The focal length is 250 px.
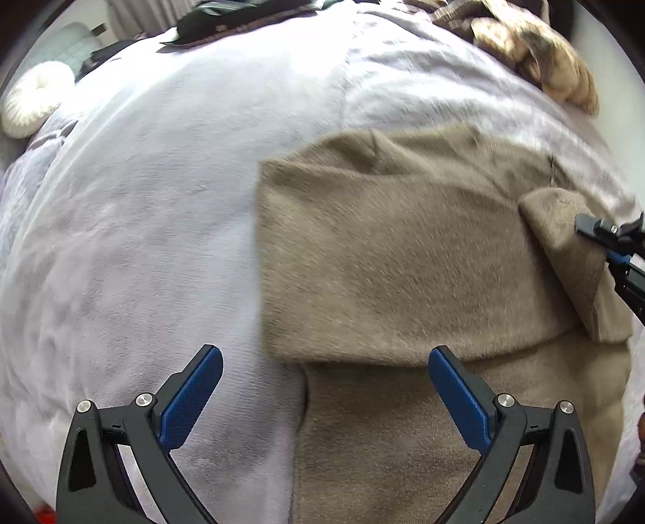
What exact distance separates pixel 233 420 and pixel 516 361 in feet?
0.659

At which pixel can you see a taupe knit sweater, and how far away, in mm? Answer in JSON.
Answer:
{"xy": [404, 258], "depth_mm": 153}

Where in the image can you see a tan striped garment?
(536,53)

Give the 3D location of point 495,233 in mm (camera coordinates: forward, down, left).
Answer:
(161, -32, -136)

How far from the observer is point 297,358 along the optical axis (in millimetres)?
130

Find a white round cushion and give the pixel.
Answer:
(34, 98)

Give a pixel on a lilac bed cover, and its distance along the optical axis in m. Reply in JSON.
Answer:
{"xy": [142, 242], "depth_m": 0.164}

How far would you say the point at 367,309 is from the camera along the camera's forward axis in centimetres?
14.3

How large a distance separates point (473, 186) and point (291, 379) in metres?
0.202

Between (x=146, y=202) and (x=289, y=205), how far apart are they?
0.449ft

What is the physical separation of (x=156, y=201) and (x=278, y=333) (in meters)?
0.162

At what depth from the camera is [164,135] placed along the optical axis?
19.3 centimetres

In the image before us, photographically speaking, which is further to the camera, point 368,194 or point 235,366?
point 368,194

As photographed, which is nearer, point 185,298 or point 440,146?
point 185,298

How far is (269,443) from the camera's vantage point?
12.6cm

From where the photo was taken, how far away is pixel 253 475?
0.118 meters

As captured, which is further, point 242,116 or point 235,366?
point 242,116

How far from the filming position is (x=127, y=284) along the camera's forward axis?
0.154 metres

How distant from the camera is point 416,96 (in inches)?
8.24

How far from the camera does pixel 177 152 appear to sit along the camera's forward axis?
0.620 ft

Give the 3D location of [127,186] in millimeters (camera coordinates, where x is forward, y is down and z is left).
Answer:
(175, -85, 195)
